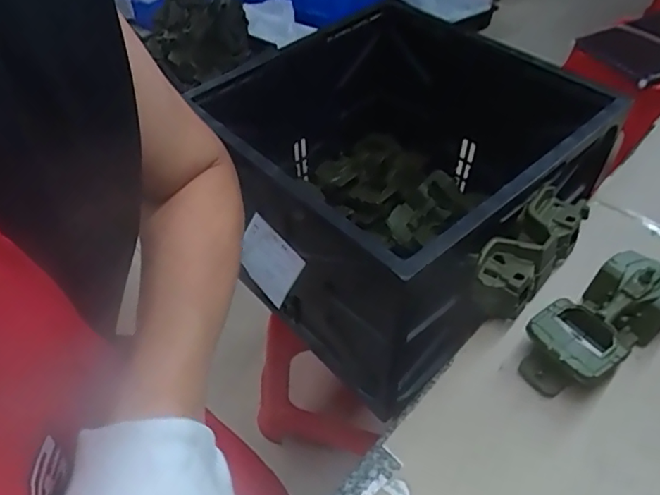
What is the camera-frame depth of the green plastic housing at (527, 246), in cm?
59.9
